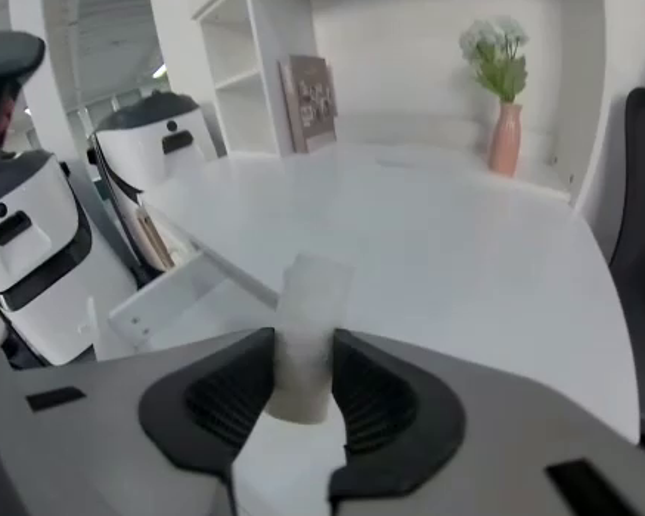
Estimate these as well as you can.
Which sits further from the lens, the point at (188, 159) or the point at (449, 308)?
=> the point at (188, 159)
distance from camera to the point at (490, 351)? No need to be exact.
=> 16cm
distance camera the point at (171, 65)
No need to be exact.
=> 95cm
